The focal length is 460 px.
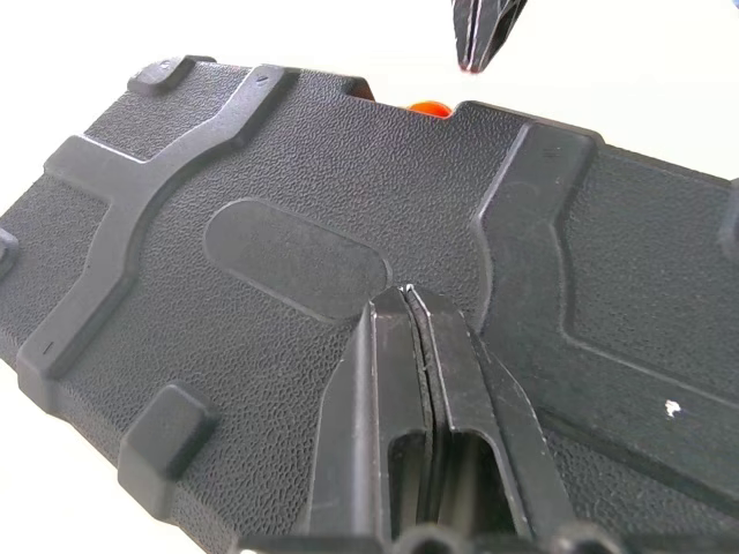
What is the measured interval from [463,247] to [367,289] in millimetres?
26

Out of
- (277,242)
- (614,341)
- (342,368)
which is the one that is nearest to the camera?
(342,368)

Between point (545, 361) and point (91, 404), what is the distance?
11.4 cm

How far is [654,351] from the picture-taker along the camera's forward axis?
0.10 metres

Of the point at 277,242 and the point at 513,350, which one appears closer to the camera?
the point at 513,350

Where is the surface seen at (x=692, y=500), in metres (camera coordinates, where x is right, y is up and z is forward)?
(0.060, -0.041, 0.084)

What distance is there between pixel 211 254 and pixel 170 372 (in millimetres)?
34

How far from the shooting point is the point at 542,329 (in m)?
0.10

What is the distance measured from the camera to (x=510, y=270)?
10.9cm

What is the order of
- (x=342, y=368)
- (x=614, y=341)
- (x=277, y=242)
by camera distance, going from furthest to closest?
(x=277, y=242) → (x=614, y=341) → (x=342, y=368)

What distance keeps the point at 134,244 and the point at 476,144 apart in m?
0.10

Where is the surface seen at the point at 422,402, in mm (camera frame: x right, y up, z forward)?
(7, -17, 61)

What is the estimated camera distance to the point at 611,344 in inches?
3.90

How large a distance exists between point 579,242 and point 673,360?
33mm

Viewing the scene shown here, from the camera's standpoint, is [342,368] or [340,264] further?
[340,264]

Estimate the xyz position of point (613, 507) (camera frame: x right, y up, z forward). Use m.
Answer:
(0.046, -0.043, 0.085)

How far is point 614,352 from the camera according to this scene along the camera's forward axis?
0.322 feet

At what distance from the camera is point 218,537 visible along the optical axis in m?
0.10

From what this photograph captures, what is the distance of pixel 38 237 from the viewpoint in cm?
15.1

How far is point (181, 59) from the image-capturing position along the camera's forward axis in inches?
6.90

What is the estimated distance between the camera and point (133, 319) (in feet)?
0.41

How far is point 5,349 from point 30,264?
2.8cm
